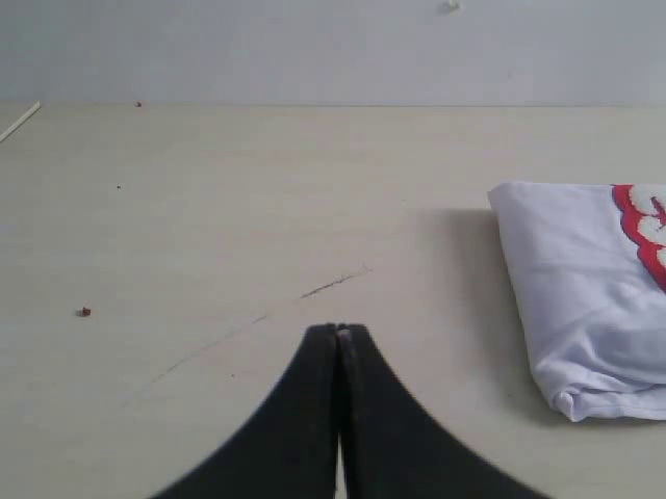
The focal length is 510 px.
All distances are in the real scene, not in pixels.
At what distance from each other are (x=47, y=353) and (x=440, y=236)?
1.000 ft

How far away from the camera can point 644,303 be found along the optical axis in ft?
1.051

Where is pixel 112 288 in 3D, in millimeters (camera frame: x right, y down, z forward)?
(-162, 46, 383)

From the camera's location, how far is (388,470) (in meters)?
0.063

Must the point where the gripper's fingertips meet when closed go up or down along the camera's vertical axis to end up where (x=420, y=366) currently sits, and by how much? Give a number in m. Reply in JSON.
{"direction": "down", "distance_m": 0.057}

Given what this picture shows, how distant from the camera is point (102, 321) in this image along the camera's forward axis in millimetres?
356

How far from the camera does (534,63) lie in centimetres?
63.9

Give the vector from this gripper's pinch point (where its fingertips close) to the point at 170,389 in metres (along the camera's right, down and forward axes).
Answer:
(-0.099, 0.067, 0.192)

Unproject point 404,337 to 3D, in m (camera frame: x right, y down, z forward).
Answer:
(0.049, 0.075, 0.346)

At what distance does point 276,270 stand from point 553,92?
1.538 ft

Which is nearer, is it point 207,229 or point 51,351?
point 51,351

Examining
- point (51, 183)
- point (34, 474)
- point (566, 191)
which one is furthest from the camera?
point (51, 183)

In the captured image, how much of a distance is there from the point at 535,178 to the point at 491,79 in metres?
0.191

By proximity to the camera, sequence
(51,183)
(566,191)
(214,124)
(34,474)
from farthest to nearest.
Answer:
(214,124), (51,183), (566,191), (34,474)

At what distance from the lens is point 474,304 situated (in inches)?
14.65

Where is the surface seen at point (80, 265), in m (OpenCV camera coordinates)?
(-0.196, 0.031, 0.405)

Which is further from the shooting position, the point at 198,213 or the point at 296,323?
the point at 198,213

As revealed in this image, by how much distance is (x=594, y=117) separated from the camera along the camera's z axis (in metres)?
0.643

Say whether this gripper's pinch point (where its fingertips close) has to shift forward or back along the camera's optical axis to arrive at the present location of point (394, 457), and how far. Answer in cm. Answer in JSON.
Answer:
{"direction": "back", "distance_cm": 5.3}

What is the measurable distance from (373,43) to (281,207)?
26.7 cm

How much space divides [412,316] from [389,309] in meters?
0.017

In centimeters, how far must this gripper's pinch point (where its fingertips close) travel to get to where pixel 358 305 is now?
25.2

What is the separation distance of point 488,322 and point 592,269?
0.251ft

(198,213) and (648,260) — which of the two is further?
(198,213)

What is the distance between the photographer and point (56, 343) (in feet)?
1.115

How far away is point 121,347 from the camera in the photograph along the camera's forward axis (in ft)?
1.109

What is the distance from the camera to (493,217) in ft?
1.514
